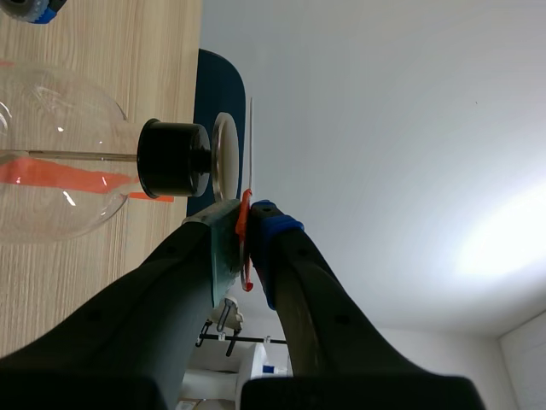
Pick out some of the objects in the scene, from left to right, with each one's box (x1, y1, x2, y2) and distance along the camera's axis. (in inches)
clear glass jar: [0, 62, 142, 243], 5.6 in
orange strip: [0, 157, 174, 202], 5.5 in
black round knob: [137, 119, 212, 198], 5.9 in
dark blue chair: [187, 50, 246, 216], 23.7 in

